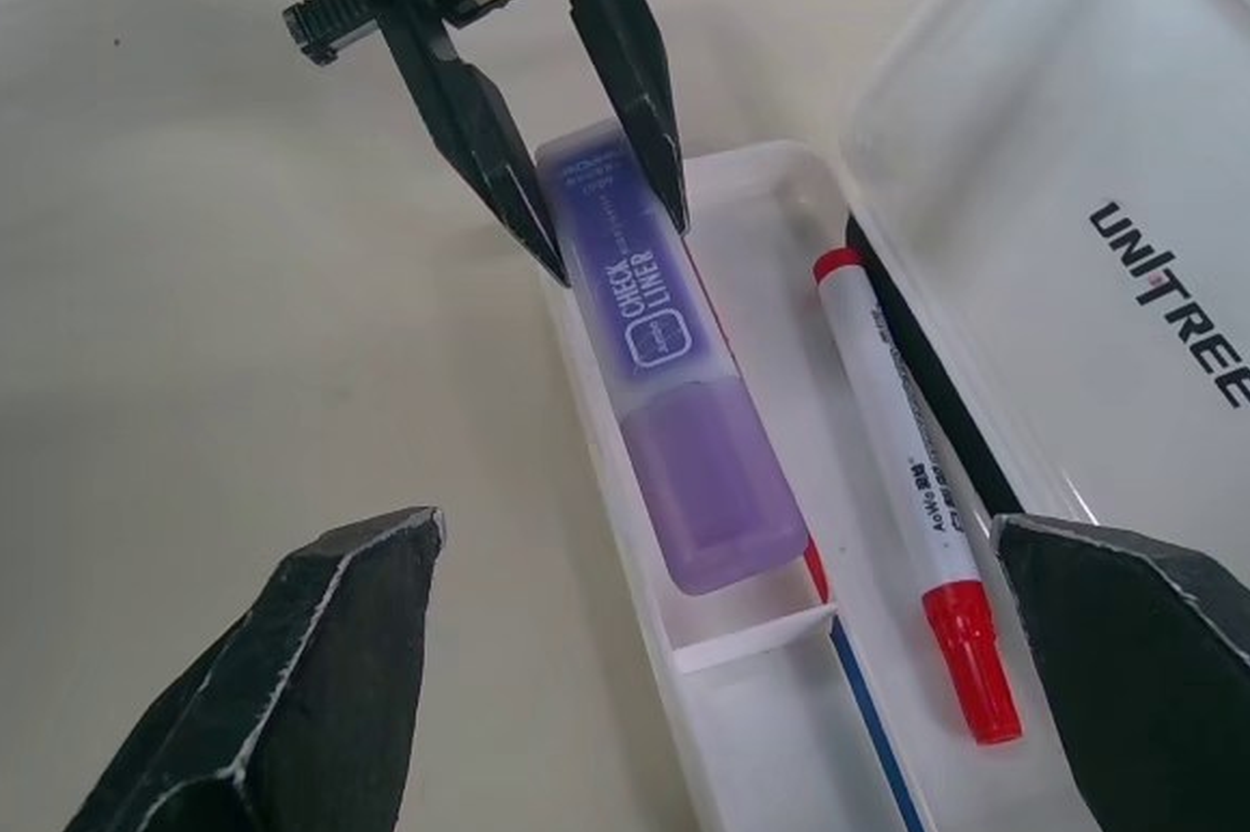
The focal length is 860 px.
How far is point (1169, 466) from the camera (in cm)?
17.0
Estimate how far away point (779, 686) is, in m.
0.182
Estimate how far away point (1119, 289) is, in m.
0.180
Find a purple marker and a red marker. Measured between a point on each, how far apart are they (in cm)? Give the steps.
Purple marker: pixel (716, 492), depth ≈ 15.7 cm
Red marker: pixel (927, 514), depth ≈ 19.3 cm
Offset in the image plane ≈ 5.0 cm
Depth offset = 19.3 − 15.7 = 3.6 cm
Distance = √(offset in the image plane² + depth offset²) = √(5.0² + 3.6²) = 6.2 cm
